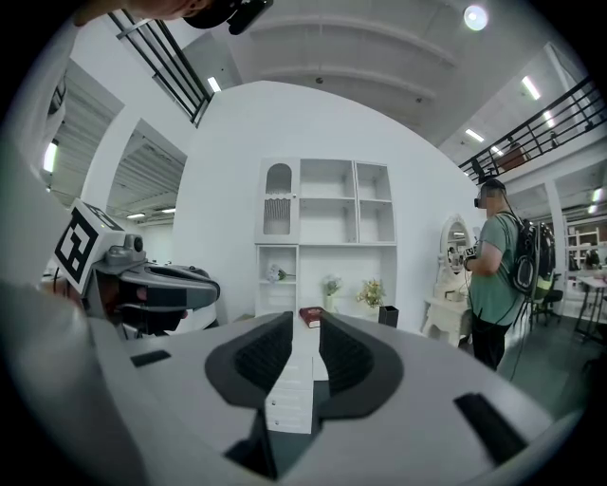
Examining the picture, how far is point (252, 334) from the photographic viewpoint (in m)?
0.067

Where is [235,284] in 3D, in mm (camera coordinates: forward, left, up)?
(254, 135, -68)

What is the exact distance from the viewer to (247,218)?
0.855 feet

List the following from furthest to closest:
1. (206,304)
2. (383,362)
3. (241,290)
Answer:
(241,290), (206,304), (383,362)

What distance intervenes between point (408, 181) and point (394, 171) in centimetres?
4.1

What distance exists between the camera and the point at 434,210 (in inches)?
10.47

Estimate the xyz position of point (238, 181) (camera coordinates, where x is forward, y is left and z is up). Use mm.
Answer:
(265, 140, 138)

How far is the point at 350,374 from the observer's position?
0.213ft

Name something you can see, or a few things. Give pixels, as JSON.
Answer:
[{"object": "red hardcover book", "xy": [312, 317]}, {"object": "black pen cup", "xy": [387, 317]}]

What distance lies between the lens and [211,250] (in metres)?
0.256

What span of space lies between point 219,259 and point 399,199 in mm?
389

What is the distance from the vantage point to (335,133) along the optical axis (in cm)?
27.4

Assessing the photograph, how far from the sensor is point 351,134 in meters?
0.275

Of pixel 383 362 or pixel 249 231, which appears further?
pixel 249 231

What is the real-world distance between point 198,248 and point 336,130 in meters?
0.398

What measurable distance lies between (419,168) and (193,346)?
1.515ft

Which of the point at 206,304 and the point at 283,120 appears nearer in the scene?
the point at 206,304

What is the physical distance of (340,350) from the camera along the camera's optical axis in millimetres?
78
